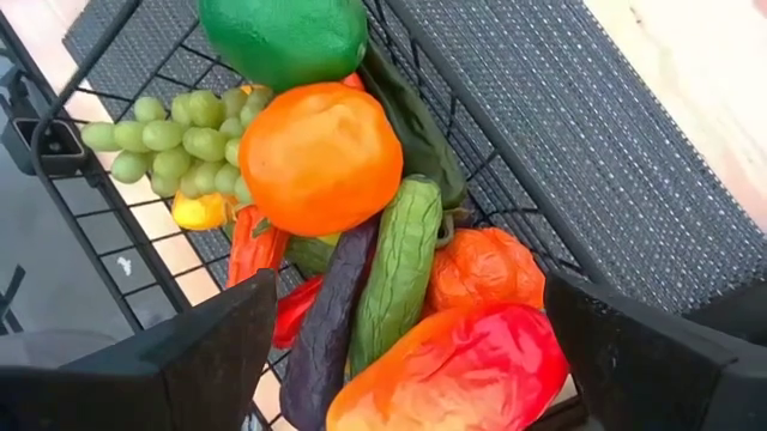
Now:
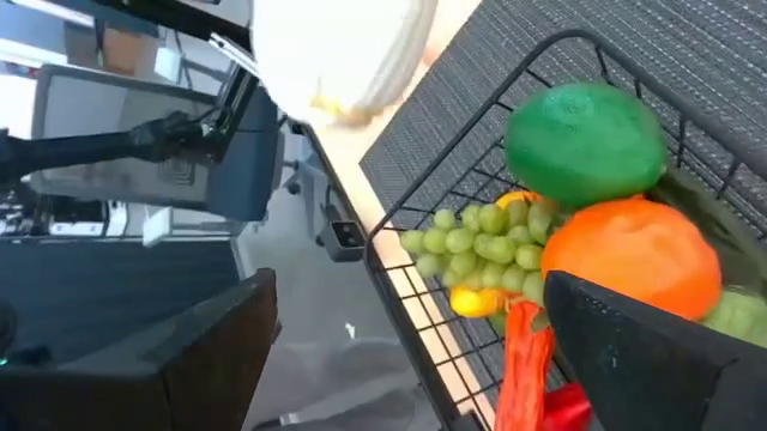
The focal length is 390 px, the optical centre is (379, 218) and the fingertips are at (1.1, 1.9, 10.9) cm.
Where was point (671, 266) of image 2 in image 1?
[353, 151]
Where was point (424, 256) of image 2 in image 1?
[124, 157]
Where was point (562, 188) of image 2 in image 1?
[265, 67]
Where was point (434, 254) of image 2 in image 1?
[135, 154]
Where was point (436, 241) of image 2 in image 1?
[131, 135]
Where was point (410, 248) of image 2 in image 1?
[98, 146]
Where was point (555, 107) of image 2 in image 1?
out of view
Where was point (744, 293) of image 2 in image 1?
[422, 181]
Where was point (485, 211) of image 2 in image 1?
[196, 99]
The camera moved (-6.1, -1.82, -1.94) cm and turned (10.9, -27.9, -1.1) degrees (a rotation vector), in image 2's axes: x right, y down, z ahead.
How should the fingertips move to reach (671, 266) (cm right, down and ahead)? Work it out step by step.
Same point in image 1: (353, 151)
Lens distortion: small
Without the rotation = (353, 151) rotated by (-10.9, 27.9, 1.1) degrees = (554, 226)
Disparity in x = 554 − 671 = -117 px
Pixels from centre = 554 − 379 = 175 px
Depth = (focal length × move right − pixels from centre × move ahead) / disparity = (390 × (-6.1) − 175 × (-1.94)) / (-117) = (-2379 − (-339.5)) / (-117) = -2039.5 / (-117) = 17.4 cm
Right of the camera ≈ 13.2 cm
Down from the camera ≈ 2.2 cm
Offset = (right, down, depth) − fingertips = (13.2, 2.2, 17.4) − (1.1, 1.9, 10.9) = (12.1, 0.3, 6.5) cm
Between the fingers? no
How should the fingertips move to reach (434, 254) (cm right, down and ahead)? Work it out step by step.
Same point in image 1: (135, 154)
Lens distortion: small
Without the rotation = (135, 154) rotated by (-10.9, 27.9, 1.1) degrees = (353, 232)
Disparity in x = 353 − 434 = -81 px
Pixels from centre = 353 − 379 = -26 px
Depth = (focal length × move right − pixels from centre × move ahead) / disparity = (390 × (-6.1) − (-26) × (-1.94)) / (-81) = (-2379 − 50.44) / (-81) = -2429.44 / (-81) = 30.0 cm
Right of the camera = (x − centre x) × depth / focal length = (434 − 379) × 30.0 / 390 = 4.2 cm
Down from the camera = (y − centre y) × depth / focal length = (254 − 218) × 30.0 / 390 = 2.8 cm
Offset = (right, down, depth) − fingertips = (4.2, 2.8, 30.0) − (1.1, 1.9, 10.9) = (3.1, 0.9, 19.1) cm
Between the fingers? no
